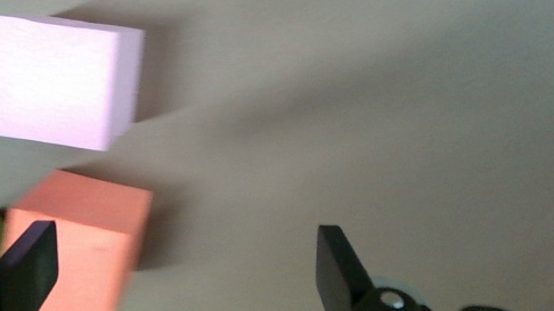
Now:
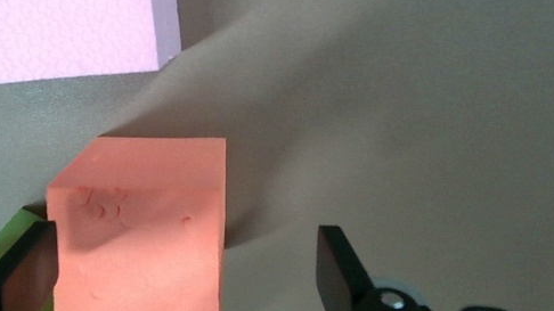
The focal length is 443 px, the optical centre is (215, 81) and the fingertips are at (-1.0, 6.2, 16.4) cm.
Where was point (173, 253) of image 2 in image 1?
[87, 270]
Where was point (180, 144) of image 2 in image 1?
[115, 189]
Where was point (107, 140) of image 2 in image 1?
[62, 174]
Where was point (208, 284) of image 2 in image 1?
[107, 296]
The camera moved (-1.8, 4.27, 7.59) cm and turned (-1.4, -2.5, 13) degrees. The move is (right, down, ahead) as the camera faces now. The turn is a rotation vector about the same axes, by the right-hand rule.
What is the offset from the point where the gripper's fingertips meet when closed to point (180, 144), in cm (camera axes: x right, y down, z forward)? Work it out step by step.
Same point in image 1: (115, 189)
Lens distortion: small
With the camera's turn undone = (115, 189) rotated by (1.4, 2.5, -13) degrees = (161, 194)
Shift in y = 194 - 144 = 50 px
Pixels from centre = 194 - 81 = 113 px
Depth = (focal length * move down - pixels from centre * move ahead) / shift = (443 * 4.27 - 113 * 7.59) / 50 = (1891.61 - 857.67) / 50 = 1033.94 / 50 = 20.7 cm
Right of the camera = (x - centre x) * depth / focal length = (180 - 215) * 20.7 / 443 = -1.6 cm
Down from the camera = (y - centre y) * depth / focal length = (144 - 81) * 20.7 / 443 = 2.9 cm
From the fingertips = (right, down, depth) - fingertips = (-1.6, 2.9, 20.7) - (-1.0, 6.2, 16.4) = (-0.6, -3.3, 4.3) cm
Would closing now pinch that exact spot? no
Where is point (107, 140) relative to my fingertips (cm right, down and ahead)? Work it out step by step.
Same point in image 1: (62, 174)
Lens distortion: small
With the camera's turn undone = (62, 174) rotated by (1.4, 2.5, -13) degrees = (107, 191)
Shift in y = 191 - 140 = 51 px
Pixels from centre = 191 - 81 = 110 px
Depth = (focal length * move down - pixels from centre * move ahead) / shift = (443 * 4.27 - 110 * 7.59) / 51 = (1891.61 - 834.9) / 51 = 1056.71 / 51 = 20.7 cm
Right of the camera = (x - centre x) * depth / focal length = (107 - 215) * 20.7 / 443 = -5.0 cm
Down from the camera = (y - centre y) * depth / focal length = (140 - 81) * 20.7 / 443 = 2.8 cm
From the fingertips = (right, down, depth) - fingertips = (-5.0, 2.8, 20.7) - (-1.0, 6.2, 16.4) = (-4.0, -3.4, 4.3) cm
Would closing now pinch that exact spot? no
